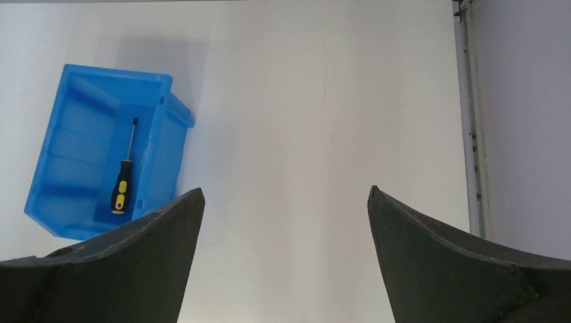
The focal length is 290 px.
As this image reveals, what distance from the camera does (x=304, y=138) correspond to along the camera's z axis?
18.66 inches

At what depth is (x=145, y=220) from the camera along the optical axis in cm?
10.0

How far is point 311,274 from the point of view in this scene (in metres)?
0.44

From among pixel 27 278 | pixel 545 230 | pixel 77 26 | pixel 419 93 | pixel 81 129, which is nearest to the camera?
pixel 27 278

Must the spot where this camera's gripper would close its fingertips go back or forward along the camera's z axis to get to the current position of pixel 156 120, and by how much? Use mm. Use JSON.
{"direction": "forward", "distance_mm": 225}

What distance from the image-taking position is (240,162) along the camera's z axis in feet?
1.55

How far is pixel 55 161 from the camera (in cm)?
38.6

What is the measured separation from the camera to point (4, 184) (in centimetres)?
48.6

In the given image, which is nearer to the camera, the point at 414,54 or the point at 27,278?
the point at 27,278

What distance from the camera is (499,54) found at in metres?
0.45

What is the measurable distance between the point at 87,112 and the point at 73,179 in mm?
100

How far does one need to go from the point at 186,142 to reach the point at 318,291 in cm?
31.6

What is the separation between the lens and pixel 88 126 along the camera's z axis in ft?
1.43

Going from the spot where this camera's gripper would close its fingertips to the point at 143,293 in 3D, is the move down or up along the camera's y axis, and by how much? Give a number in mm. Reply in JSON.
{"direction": "down", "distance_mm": 21}

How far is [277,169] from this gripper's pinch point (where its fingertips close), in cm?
31.9

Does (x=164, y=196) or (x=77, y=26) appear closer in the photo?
(x=164, y=196)

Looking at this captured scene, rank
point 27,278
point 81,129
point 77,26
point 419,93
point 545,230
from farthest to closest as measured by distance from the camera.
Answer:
point 77,26 → point 419,93 → point 81,129 → point 545,230 → point 27,278

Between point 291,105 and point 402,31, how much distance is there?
233mm

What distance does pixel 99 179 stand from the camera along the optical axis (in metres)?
0.47

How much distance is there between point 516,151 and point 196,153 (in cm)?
48.7

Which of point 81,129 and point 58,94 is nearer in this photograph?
point 58,94

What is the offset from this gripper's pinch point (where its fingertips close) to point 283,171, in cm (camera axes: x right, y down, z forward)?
(-0.5, 0.0, 31.7)

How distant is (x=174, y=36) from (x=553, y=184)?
1.999 feet

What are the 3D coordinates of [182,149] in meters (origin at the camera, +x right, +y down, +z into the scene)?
(-0.173, -0.021, 0.477)

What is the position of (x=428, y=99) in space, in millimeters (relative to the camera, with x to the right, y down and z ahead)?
(232, -102, 476)

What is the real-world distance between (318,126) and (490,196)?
30.5 centimetres

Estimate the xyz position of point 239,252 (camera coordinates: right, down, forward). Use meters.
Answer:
(-0.075, 0.140, 0.450)
